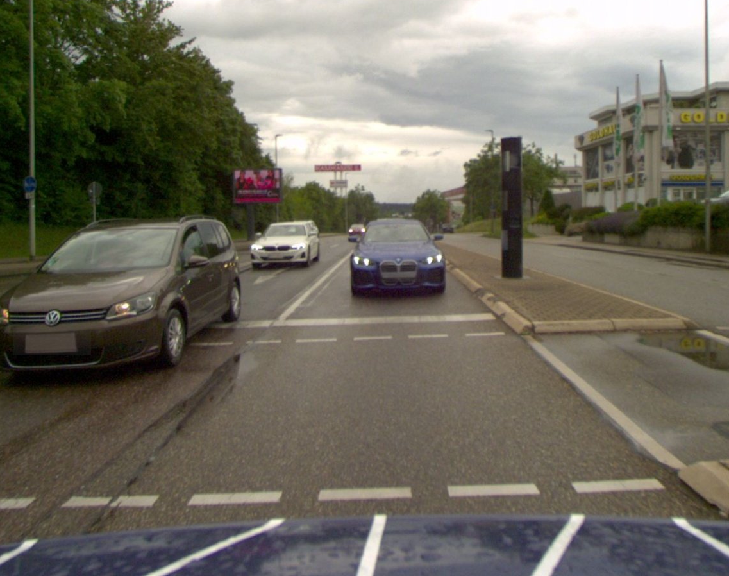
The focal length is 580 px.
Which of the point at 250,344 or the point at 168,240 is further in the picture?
the point at 250,344

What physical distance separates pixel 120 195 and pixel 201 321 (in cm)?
3004

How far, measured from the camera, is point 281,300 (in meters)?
12.0

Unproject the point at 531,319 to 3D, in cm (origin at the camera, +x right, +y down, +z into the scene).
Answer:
(242, 43, 843)

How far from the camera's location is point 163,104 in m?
31.8

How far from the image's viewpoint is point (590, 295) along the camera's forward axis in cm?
1056

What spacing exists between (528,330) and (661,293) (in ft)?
18.2

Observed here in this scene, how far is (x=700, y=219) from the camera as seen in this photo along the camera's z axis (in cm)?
2199

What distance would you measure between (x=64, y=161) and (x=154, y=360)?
105 ft

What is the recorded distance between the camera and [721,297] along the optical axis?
11306mm

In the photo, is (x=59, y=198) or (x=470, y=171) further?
(x=470, y=171)

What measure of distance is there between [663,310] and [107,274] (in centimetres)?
849

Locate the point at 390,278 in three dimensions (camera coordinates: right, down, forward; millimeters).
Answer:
(499, -184, 10744)

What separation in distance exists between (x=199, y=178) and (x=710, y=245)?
37.9m

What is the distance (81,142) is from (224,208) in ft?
95.7

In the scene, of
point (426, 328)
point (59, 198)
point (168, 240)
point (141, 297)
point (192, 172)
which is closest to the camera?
point (141, 297)

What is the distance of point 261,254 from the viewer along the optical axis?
59.5 feet

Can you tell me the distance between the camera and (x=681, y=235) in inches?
939

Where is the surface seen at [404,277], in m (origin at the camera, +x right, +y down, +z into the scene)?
(0.80, -0.23, 11.55)

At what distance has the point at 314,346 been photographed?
7.80 meters

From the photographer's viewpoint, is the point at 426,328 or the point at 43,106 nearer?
the point at 426,328

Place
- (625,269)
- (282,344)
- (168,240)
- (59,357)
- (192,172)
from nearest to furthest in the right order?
(59,357) → (168,240) → (282,344) → (625,269) → (192,172)

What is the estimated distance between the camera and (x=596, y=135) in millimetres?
58041
